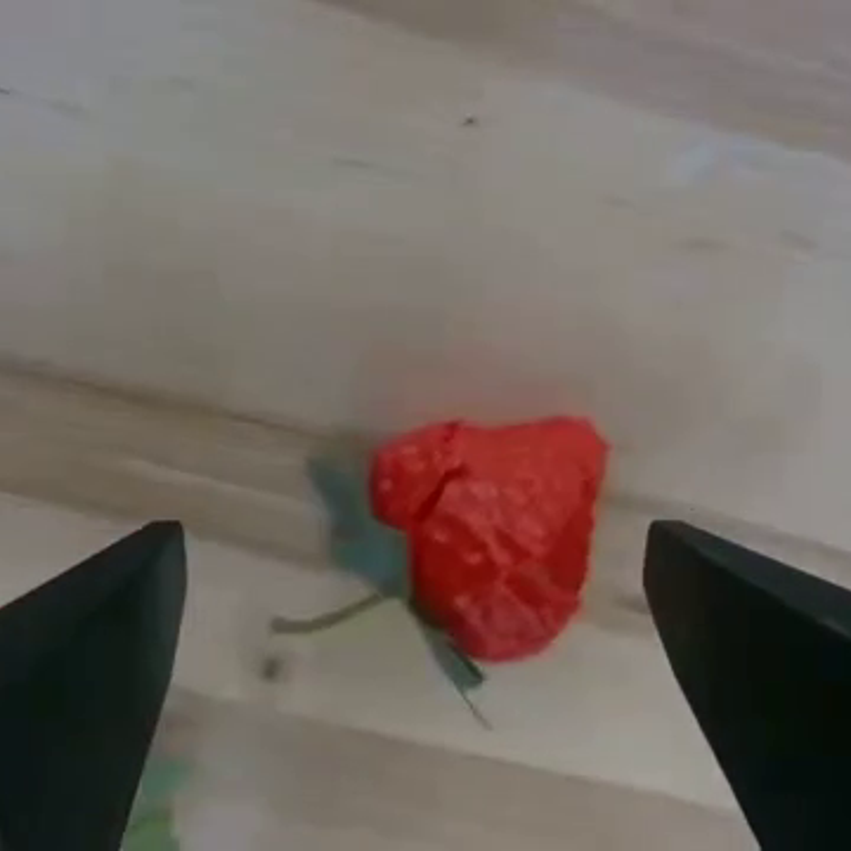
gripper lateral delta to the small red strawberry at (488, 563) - 0.6cm right
